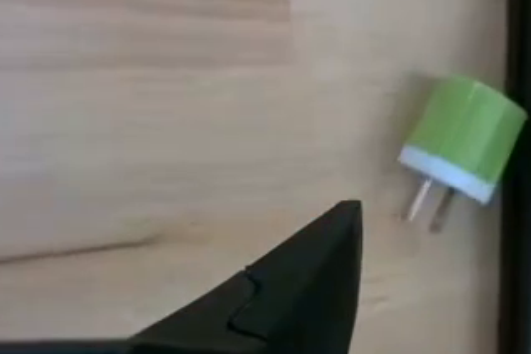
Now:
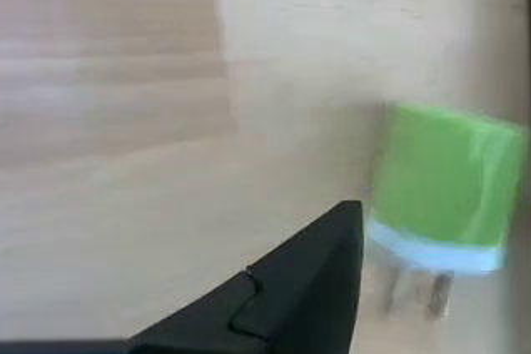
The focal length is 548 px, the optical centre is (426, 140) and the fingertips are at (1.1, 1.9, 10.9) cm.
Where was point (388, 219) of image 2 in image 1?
[421, 143]
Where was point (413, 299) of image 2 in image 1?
[423, 213]
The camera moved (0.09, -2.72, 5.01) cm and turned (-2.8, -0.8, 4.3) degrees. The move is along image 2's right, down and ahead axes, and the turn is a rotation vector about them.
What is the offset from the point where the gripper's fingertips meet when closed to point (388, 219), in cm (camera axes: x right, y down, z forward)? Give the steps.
Same point in image 1: (421, 143)
Lens distortion: small
Corrected for the turn = (421, 143) rotated by (2.8, 0.8, -4.3) degrees = (428, 116)
Disparity in y = 116 − 219 = -103 px
Pixels from centre = 116 − 140 = -24 px
Depth = (focal length × move down − pixels from centre × move ahead) / disparity = (548 × (-2.72) − (-24) × 5.01) / (-103) = (-1490.56 − (-120.24)) / (-103) = -1370.32 / (-103) = 13.3 cm
Right of the camera = (x − centre x) × depth / focal length = (388 − 426) × 13.3 / 548 = -0.9 cm
Down from the camera = (y − centre y) × depth / focal length = (219 − 140) × 13.3 / 548 = 1.9 cm
Offset = (right, down, depth) − fingertips = (-0.9, 1.9, 13.3) − (1.1, 1.9, 10.9) = (-2.0, 0.0, 2.4) cm
Is that point where the fingertips would close? no
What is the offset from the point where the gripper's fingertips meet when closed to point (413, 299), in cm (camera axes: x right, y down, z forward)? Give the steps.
Same point in image 1: (423, 213)
Lens distortion: small
Corrected for the turn = (423, 213) rotated by (2.8, 0.8, -4.3) degrees = (435, 186)
Disparity in y = 186 − 299 = -113 px
Pixels from centre = 186 − 140 = 46 px
Depth = (focal length × move down − pixels from centre × move ahead) / disparity = (548 × (-2.72) − 46 × 5.01) / (-113) = (-1490.56 − 230.46) / (-113) = -1721.02 / (-113) = 15.2 cm
Right of the camera = (x − centre x) × depth / focal length = (413 − 426) × 15.2 / 548 = -0.4 cm
Down from the camera = (y − centre y) × depth / focal length = (299 − 140) × 15.2 / 548 = 4.4 cm
Offset = (right, down, depth) − fingertips = (-0.4, 4.4, 15.2) − (1.1, 1.9, 10.9) = (-1.5, 2.5, 4.3) cm
Is that point where the fingertips would close? no
